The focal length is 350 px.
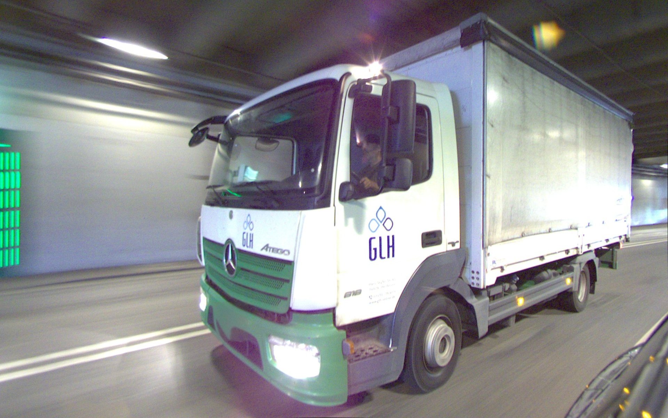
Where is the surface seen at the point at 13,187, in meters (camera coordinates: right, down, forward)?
(-6.11, -0.33, 6.68)

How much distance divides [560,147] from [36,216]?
9.09m

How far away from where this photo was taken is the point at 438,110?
2096 millimetres

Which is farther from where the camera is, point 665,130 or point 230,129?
point 665,130

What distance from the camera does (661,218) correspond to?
28.8 meters

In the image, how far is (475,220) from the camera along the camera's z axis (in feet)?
10.7

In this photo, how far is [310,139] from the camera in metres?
4.61

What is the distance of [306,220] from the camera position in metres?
2.54

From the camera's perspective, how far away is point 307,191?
260 cm

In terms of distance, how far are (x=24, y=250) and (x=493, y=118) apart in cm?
845

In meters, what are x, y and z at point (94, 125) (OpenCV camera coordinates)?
(-5.15, -1.67, 7.56)

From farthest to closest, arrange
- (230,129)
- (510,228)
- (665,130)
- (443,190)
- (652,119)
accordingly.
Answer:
(665,130) > (652,119) > (230,129) > (510,228) > (443,190)

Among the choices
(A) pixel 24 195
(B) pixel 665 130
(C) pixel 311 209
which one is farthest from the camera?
(B) pixel 665 130

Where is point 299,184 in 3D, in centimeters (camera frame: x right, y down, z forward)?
(-24, -16, 274)

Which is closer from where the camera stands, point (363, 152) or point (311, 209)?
point (363, 152)

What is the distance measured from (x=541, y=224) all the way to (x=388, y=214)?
2242 mm

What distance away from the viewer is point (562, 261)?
16.2ft

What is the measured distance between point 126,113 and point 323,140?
582 cm

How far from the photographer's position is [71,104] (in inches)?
288

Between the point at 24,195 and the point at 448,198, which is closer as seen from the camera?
the point at 448,198

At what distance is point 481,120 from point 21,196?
27.1 feet

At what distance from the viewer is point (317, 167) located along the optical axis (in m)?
4.56

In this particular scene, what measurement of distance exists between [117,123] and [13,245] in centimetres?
308
